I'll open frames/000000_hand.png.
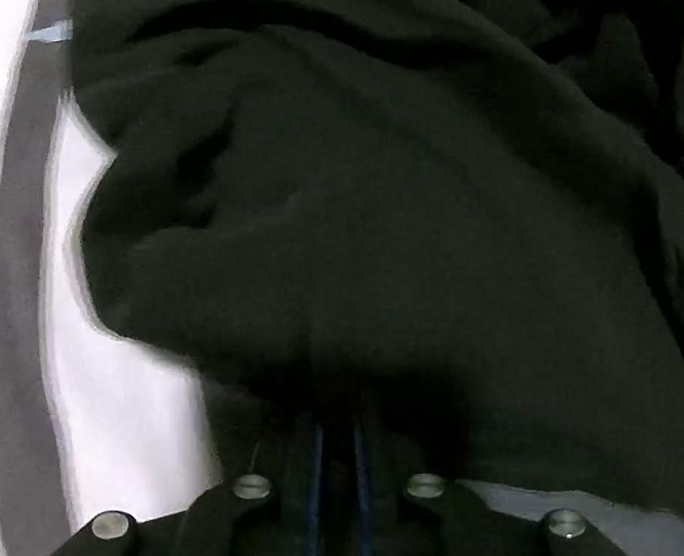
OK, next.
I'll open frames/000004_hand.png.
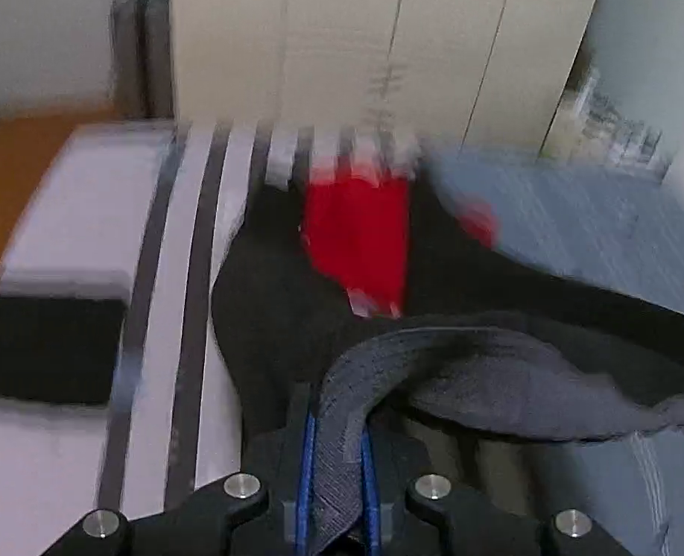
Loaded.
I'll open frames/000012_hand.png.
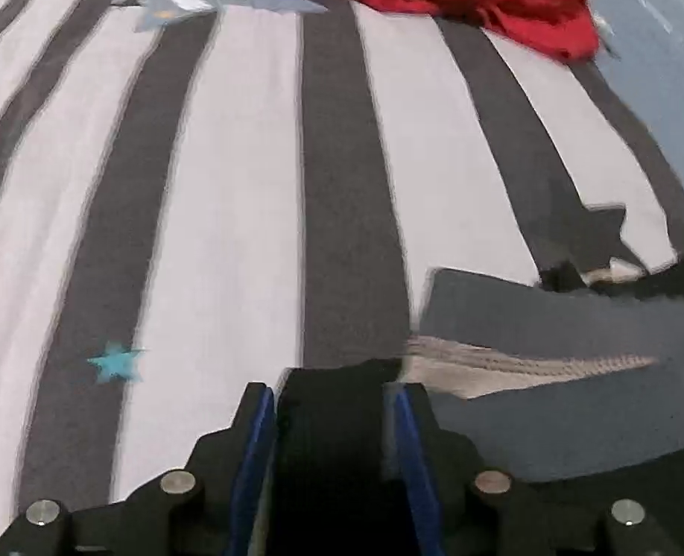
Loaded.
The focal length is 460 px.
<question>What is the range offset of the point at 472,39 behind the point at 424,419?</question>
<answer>17.9 centimetres</answer>
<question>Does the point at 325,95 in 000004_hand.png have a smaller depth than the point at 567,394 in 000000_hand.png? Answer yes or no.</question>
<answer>No</answer>
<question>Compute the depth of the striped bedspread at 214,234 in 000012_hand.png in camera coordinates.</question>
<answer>17.4 centimetres</answer>
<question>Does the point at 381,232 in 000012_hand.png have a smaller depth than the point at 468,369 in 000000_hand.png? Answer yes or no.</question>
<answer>No</answer>
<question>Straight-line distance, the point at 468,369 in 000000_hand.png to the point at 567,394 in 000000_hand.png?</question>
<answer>3.8 centimetres</answer>
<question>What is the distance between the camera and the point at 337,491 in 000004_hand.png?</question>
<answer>8.9 centimetres</answer>
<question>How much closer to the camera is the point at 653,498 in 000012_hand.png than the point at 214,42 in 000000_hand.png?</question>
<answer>8.0 centimetres</answer>
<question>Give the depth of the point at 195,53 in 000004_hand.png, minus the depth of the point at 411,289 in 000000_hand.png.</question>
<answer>117.9 centimetres</answer>
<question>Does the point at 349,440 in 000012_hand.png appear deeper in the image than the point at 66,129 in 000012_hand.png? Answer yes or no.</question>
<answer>No</answer>
